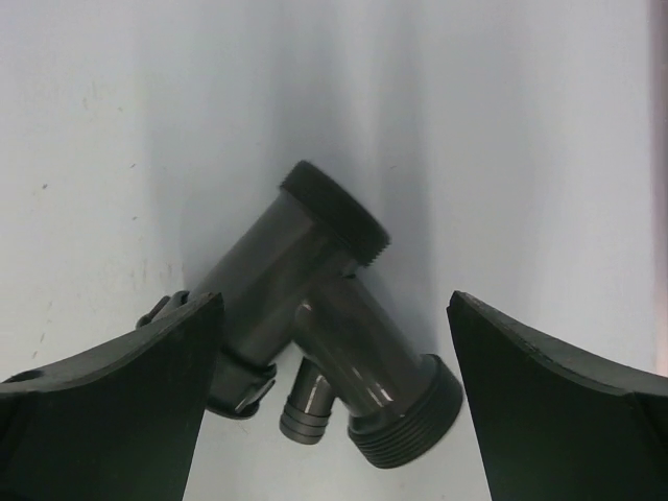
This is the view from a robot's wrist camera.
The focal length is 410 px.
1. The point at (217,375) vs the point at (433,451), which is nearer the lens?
The point at (217,375).
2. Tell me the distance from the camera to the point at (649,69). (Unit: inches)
8.5 in.
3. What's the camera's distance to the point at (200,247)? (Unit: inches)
8.7 in.
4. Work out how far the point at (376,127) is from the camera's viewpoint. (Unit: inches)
8.5 in.
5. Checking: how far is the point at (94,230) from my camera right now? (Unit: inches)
8.8 in.
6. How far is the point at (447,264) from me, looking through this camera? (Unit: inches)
8.6 in.
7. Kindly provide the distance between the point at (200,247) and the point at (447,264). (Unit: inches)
5.3 in.
